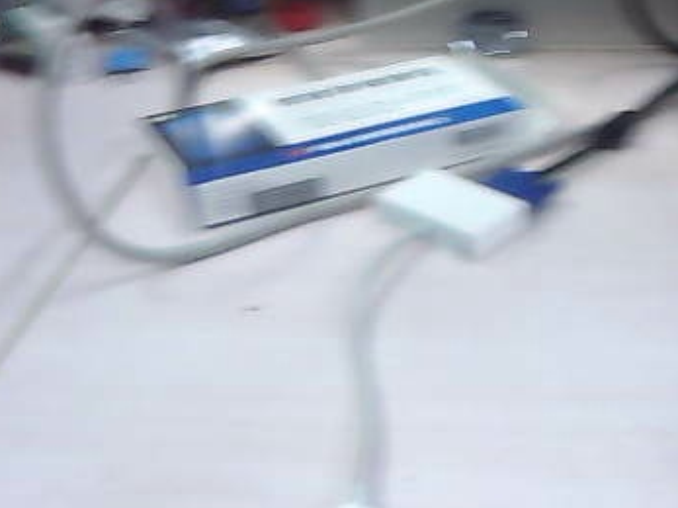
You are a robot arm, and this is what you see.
lens-to-flat white adapter located at (456, 217) distance ... 39 cm
the blue-and-white box located at (348, 133) distance from the flat white adapter located at (456, 217) ... 9 cm
the blue-and-white box located at (348, 133) camera distance ... 45 cm
less depth (pixel (325, 505) vs pixel (583, 79)) ... Pixel (325, 505)
estimated depth of pixel (641, 227) ... 40 cm
true distance pixel (606, 495) to pixel (583, 79) ... 35 cm
which farther pixel (446, 84) vs pixel (208, 59) ... Pixel (208, 59)
